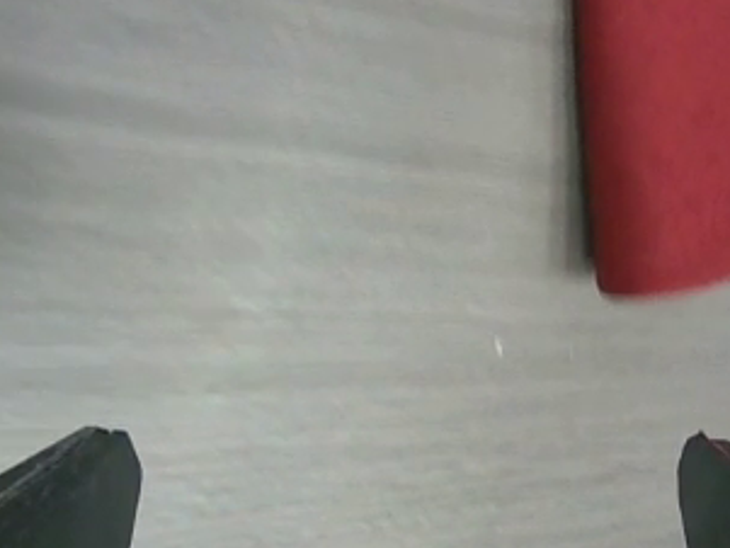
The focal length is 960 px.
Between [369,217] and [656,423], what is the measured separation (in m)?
0.163

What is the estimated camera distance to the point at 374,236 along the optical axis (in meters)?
0.272

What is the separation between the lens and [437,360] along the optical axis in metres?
0.293

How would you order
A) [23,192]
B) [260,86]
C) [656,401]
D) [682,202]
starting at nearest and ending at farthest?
[23,192]
[260,86]
[682,202]
[656,401]

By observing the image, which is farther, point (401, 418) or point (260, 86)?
point (401, 418)

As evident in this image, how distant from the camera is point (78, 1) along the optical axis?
21.6 cm

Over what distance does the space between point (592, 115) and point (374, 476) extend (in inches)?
5.26

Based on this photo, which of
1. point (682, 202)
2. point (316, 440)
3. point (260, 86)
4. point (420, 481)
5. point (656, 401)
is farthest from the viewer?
point (656, 401)

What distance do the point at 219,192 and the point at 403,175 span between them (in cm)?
5.7

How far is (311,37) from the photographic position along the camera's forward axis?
24.9 centimetres

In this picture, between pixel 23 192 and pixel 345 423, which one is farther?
pixel 345 423

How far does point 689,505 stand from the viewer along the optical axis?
0.459 feet

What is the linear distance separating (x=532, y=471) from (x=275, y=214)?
13.9 cm

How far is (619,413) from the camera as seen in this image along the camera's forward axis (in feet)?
1.143

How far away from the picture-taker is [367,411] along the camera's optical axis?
0.282 metres

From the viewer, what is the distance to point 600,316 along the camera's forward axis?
33.2 centimetres

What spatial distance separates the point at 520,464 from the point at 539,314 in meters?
0.053

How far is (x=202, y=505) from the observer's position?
0.257m

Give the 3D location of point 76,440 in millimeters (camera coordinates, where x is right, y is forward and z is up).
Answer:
(-41, 137, -24)

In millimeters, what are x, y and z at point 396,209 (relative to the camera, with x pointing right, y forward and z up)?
(9, 274, 18)

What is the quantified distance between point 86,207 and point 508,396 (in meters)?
0.153

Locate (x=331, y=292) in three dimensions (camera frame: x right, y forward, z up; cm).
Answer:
(-0.9, 26.8, -0.5)
